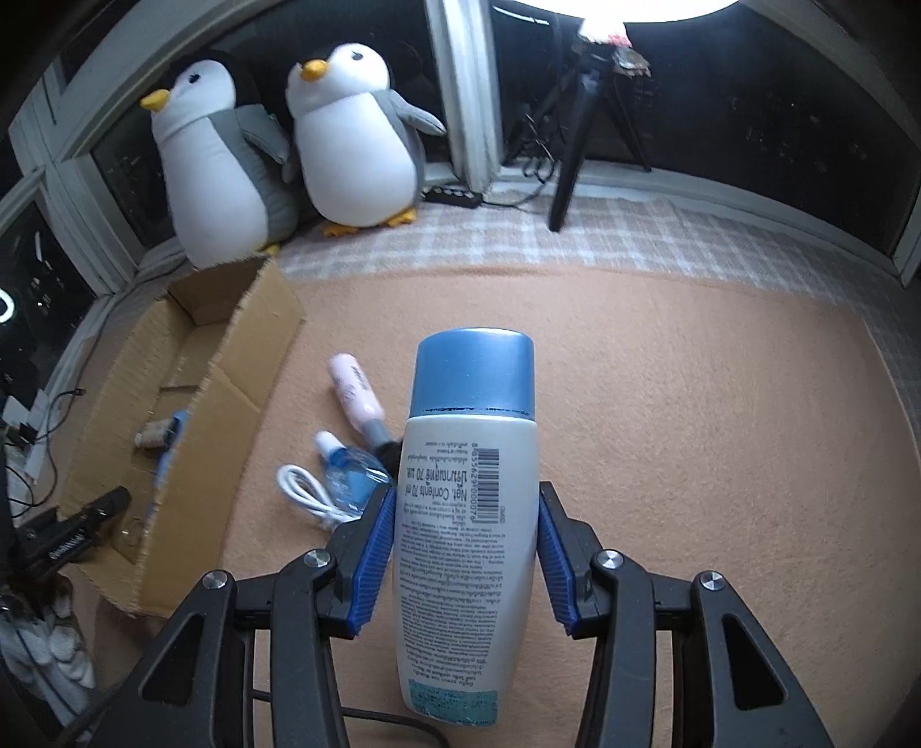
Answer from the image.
- Which way should a virtual pan shift the view, right or left, so that the box at 206,351 drifts toward the centre?
= left
- To centre the box at 206,351 by trimming the frame, which side should I trim, left or right?
= right
